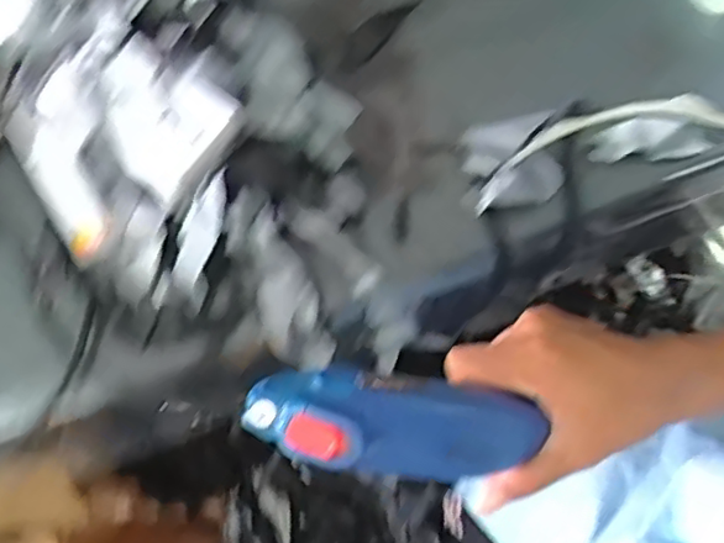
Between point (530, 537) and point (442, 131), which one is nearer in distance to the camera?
point (530, 537)

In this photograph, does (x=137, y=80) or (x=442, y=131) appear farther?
(x=442, y=131)

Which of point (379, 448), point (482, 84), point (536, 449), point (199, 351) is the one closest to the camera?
point (379, 448)

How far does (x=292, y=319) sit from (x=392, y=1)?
89.1 cm

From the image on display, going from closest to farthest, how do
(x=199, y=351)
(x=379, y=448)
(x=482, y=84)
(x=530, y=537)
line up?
1. (x=379, y=448)
2. (x=199, y=351)
3. (x=530, y=537)
4. (x=482, y=84)

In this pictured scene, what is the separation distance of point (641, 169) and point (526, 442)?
0.797 feet

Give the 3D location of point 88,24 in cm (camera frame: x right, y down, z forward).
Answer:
(-18.3, -16.6, 48.6)

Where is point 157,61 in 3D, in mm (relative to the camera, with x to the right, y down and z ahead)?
(-137, -141, 487)

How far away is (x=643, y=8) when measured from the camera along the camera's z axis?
3.522 ft

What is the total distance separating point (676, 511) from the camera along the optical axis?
44.5 centimetres

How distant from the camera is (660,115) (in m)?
0.491

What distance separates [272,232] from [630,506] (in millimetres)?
301

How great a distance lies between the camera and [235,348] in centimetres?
45.4

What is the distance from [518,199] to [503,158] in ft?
0.123

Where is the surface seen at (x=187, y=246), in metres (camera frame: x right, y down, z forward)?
(-0.110, -0.016, 0.456)

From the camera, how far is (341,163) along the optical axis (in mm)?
489

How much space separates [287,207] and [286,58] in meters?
0.114

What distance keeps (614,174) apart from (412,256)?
0.149 metres

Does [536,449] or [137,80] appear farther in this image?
[137,80]

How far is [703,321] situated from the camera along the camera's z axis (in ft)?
3.839

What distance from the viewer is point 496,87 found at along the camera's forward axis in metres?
1.305

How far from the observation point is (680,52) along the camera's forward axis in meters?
1.143

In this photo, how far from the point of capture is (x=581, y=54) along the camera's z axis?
119.4 centimetres
